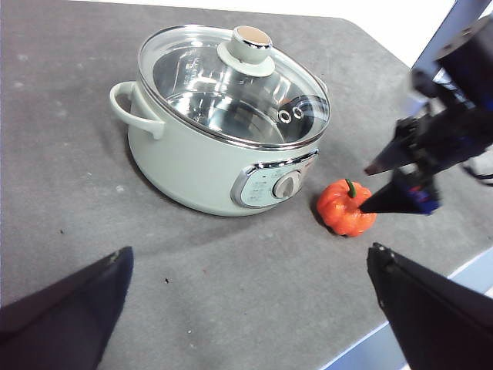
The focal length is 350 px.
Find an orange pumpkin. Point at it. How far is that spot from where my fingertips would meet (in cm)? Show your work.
Where the fingertips would meet: pixel (251, 256), depth ≈ 13.3 cm
Orange pumpkin: pixel (340, 202), depth ≈ 47.1 cm
Forward = object depth - fingertip depth = 47.1 - 13.3 = 33.8 cm
Right of the fingertips ≈ 11.9 cm
Down from the fingertips ≈ -0.4 cm
Straight-line distance = sqrt(forward^2 + right^2 + down^2) = sqrt(33.8^2 + 11.9^2 + (-0.4)^2) = 35.8 cm
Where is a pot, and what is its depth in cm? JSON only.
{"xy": [254, 146], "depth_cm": 35.2}
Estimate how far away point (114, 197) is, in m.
0.426
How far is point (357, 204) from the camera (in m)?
0.470
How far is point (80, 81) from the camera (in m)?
0.547
